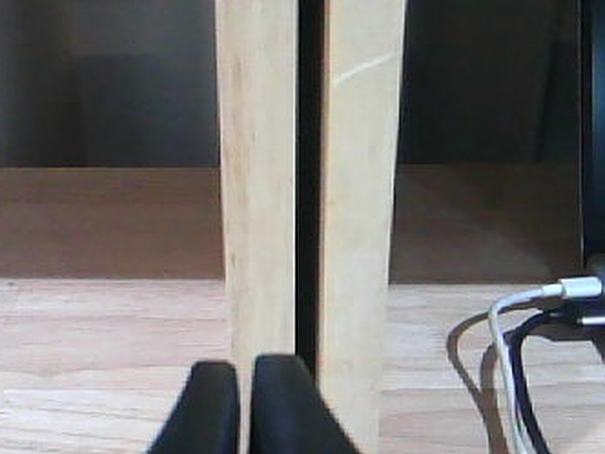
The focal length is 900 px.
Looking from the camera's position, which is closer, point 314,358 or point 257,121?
point 257,121

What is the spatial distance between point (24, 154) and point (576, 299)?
15.35 inches

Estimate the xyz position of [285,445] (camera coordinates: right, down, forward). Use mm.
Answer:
(-2, 23, 94)

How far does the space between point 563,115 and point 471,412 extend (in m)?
0.321

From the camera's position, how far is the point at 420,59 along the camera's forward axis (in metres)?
0.600

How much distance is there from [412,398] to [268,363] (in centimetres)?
25.9

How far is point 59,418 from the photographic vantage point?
348 mm

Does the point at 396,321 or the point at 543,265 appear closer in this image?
the point at 396,321

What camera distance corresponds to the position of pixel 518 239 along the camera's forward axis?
474 mm

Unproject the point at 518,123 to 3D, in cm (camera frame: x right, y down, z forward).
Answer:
(14.7, -7.1, 62.5)

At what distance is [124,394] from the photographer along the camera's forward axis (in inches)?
14.18

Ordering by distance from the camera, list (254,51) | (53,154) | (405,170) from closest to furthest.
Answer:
(254,51)
(405,170)
(53,154)

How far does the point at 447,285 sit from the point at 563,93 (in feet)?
0.775

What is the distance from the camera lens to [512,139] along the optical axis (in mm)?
630

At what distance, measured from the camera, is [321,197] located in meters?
0.222

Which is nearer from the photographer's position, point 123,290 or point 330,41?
point 330,41

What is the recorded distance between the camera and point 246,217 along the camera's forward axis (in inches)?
8.64

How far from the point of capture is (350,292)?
237 mm

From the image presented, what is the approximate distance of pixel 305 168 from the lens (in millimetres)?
223

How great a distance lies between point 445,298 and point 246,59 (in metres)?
0.250

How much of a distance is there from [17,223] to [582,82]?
29.6cm

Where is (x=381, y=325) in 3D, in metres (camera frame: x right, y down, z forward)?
(0.021, 0.026, 0.243)

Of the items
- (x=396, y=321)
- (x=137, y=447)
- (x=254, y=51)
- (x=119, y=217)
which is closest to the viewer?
(x=254, y=51)
